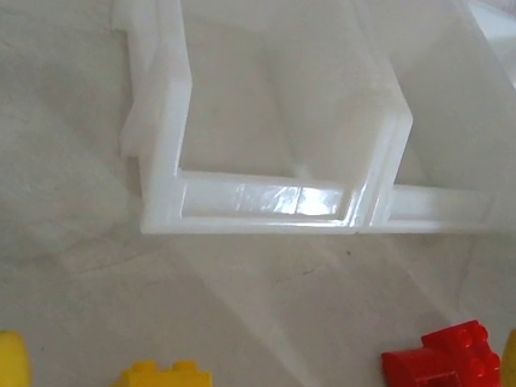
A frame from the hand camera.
Is 'go left' good advice for getting the gripper to the red brick at pixel (443,380), judging by the camera view?
Answer: no
Which way should the gripper drift, right or left, to bump into the red brick at pixel (443,380)?
Answer: right
